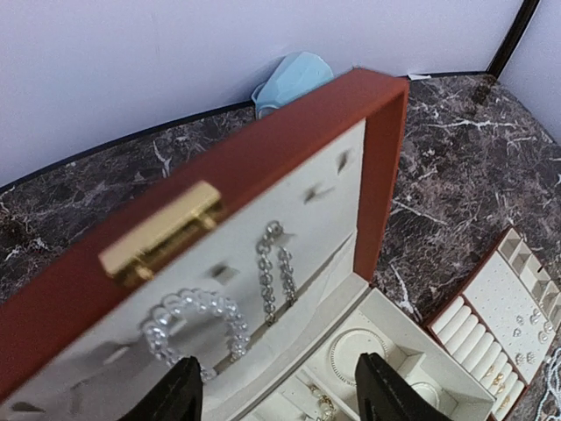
> Check which of point (x=117, y=354) and point (x=115, y=180) is farther from the camera.
(A) point (x=115, y=180)
(B) point (x=117, y=354)
(A) point (x=115, y=180)
> Estimate the distance from the camera to point (x=188, y=200).
(A) 0.034 m
(B) 0.071 m
(C) 0.147 m
(B) 0.071 m
> How far does point (x=178, y=67) sit from point (x=117, y=354)?
(A) 0.106 m
(B) 0.197 m
(C) 0.367 m
(C) 0.367 m
> Depth reading at point (x=401, y=295)?
(A) 0.541 m
(B) 0.291 m
(B) 0.291 m
> Work out how far point (x=271, y=98) is from the camera's viewpoint.
(A) 0.867 m
(B) 0.544 m
(C) 1.381 m
(D) 0.341 m
(D) 0.341 m
